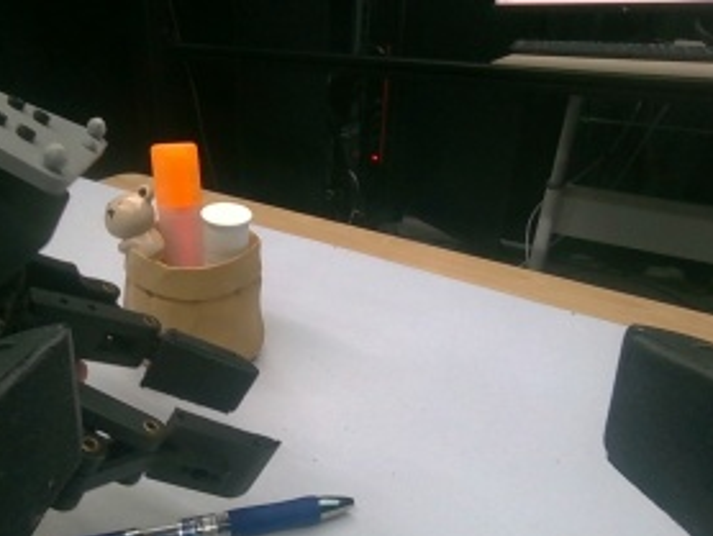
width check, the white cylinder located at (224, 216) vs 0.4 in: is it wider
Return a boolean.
true
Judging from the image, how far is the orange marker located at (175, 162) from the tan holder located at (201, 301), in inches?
Roughly 3.3 in.
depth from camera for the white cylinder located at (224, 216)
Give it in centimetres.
I'd estimate 29.0 cm.
